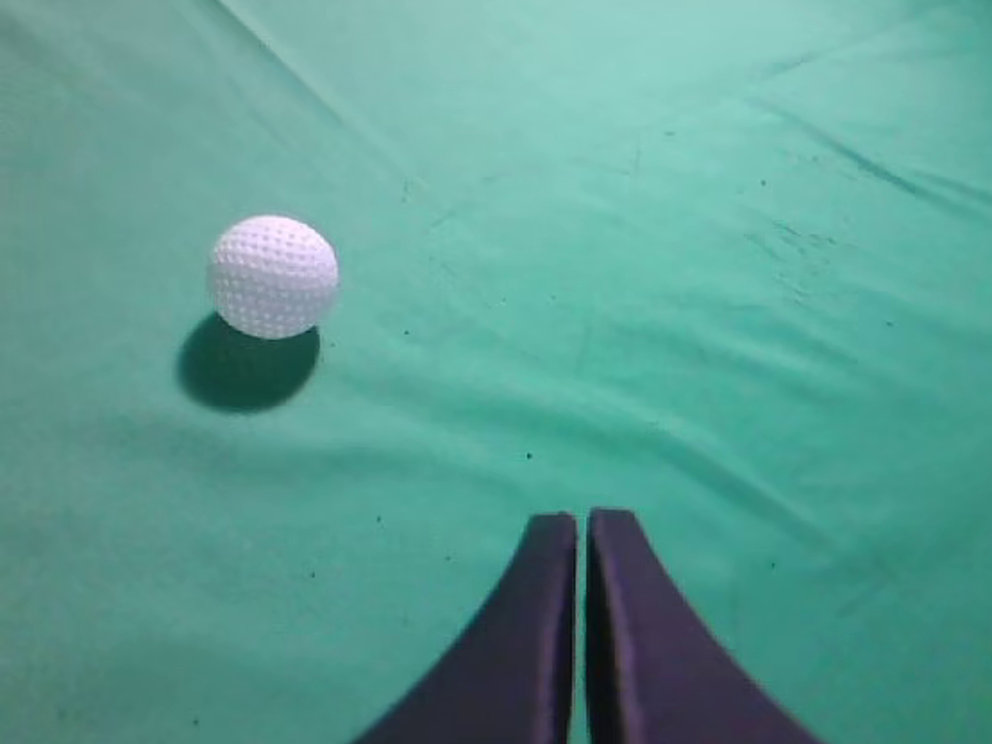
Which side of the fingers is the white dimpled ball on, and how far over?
Left by 96mm
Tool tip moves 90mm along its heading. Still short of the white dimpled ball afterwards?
Yep
